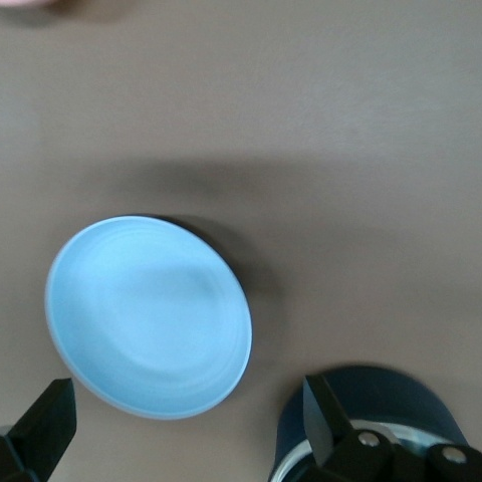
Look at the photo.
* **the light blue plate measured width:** 197 mm
